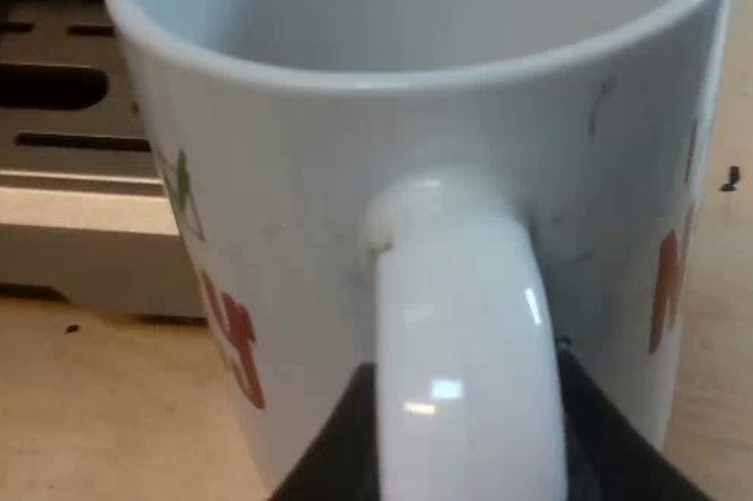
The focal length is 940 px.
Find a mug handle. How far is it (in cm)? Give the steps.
Position in the image: (469, 423)
Edges: (377, 374), (554, 363)
Apparent size = sqrt((554 - 377)**2 + (374 - 363)**2) = 177 px
Actual size ~ 1.6 cm
Depth = focal length * actual size / apparent size = 940 * 1.6 / 177 = 8.5 cm
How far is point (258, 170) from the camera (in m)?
0.104
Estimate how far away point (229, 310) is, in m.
0.130
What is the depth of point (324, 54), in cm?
16.3
